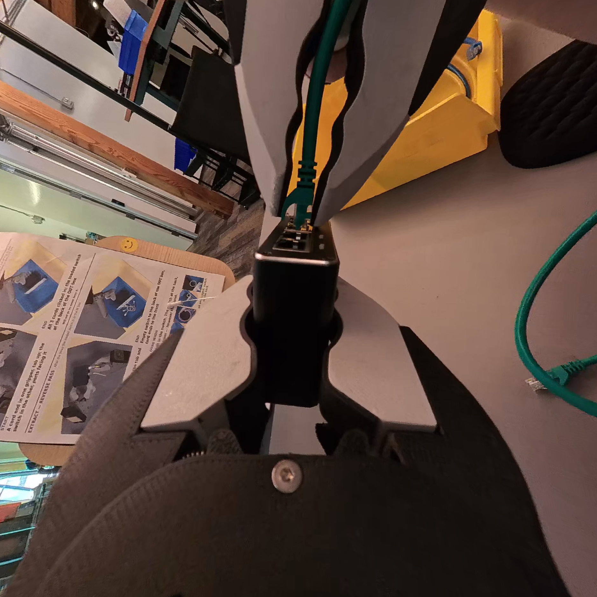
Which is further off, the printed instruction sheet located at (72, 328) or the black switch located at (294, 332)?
The printed instruction sheet

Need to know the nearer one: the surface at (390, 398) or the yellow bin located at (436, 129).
The surface at (390, 398)

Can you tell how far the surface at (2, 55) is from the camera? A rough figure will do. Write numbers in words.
One hundred thirty-three inches

